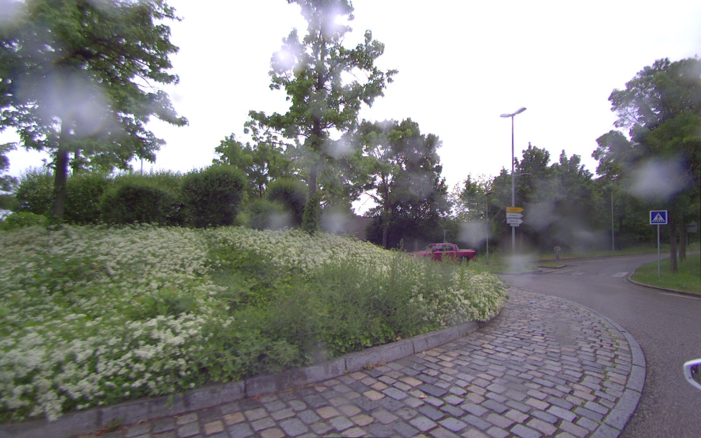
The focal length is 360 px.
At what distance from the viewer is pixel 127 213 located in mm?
8102

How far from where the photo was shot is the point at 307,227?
941cm

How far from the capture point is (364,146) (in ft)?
34.6

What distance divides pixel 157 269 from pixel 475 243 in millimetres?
43988

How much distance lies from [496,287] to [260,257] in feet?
15.5

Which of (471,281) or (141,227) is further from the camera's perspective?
(141,227)

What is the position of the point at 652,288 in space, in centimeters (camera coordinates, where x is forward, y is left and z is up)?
(1277, -1064, -229)

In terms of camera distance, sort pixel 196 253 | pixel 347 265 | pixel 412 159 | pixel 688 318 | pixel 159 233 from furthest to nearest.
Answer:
pixel 412 159
pixel 688 318
pixel 159 233
pixel 196 253
pixel 347 265

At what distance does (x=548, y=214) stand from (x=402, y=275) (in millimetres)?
36706

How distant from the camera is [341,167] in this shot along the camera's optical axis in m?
10.6

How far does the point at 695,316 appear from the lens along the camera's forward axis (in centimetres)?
737

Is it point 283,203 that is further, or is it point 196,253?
point 283,203

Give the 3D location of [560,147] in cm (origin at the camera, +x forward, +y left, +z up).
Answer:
(4243, -2451, 839)

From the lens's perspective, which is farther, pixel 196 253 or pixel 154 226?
pixel 154 226

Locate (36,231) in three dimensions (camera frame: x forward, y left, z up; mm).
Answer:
(5867, 5171, -156)

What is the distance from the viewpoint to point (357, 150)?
863cm

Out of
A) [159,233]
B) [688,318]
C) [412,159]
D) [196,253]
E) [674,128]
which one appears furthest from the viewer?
[412,159]

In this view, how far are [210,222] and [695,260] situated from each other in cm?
2626

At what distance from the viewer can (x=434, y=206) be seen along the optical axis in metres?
35.3

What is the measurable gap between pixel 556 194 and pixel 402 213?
51.6ft

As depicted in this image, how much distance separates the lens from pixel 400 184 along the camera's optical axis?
27612 mm

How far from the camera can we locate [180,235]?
21.5 ft

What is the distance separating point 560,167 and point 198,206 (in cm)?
4162
